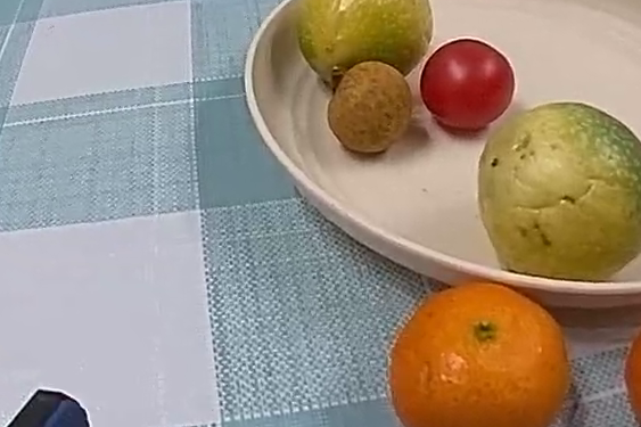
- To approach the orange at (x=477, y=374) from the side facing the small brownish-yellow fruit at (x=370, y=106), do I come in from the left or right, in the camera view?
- Left
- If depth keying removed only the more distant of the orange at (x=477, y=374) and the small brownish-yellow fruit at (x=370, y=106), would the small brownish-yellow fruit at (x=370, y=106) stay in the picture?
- No
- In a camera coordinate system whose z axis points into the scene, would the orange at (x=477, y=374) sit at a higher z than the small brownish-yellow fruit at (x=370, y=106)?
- No
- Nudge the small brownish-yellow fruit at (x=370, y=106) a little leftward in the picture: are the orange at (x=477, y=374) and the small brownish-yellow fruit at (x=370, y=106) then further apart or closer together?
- Further apart
